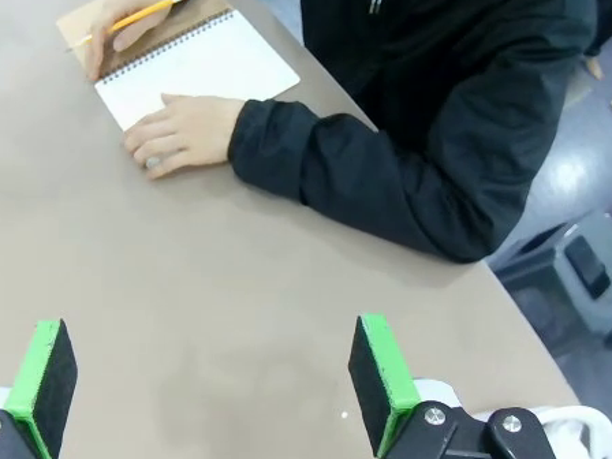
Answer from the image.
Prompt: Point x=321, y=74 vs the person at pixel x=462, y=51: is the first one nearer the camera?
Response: No

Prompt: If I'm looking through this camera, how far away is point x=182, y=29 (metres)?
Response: I'd say 0.581 meters.

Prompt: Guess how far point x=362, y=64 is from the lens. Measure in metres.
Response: Around 0.618 meters.

